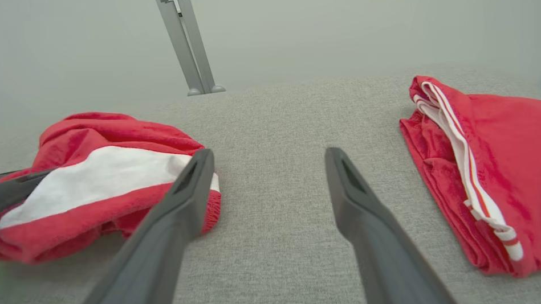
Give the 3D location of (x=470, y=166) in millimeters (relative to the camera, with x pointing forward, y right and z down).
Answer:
(218, 150, 11)

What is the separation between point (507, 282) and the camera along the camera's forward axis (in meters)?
0.182

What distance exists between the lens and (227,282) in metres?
0.203

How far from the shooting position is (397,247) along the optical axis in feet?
0.234

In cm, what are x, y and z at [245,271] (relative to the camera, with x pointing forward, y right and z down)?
(20.7, -1.8, 8.6)

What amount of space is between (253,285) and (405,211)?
0.418ft

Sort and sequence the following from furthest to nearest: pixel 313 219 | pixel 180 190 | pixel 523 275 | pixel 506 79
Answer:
pixel 506 79 → pixel 313 219 → pixel 523 275 → pixel 180 190

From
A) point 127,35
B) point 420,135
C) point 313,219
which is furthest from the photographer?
point 127,35

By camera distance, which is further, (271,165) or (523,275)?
(271,165)

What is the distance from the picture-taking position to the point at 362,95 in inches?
14.55

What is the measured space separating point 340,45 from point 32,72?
33.09 inches

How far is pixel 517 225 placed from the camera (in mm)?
183

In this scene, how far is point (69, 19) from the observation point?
64.5 centimetres

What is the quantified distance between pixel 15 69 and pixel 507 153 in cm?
105.7

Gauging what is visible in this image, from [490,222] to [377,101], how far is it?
20.4cm

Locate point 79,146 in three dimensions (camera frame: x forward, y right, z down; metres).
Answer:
(0.207, -0.146, -0.004)

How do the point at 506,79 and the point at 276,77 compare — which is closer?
the point at 506,79

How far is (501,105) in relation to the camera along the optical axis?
0.272 meters

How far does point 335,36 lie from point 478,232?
0.589 meters

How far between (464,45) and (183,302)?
824 millimetres

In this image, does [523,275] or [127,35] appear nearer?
[523,275]

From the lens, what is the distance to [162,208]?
0.263 ft

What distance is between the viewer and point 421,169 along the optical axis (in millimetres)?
252
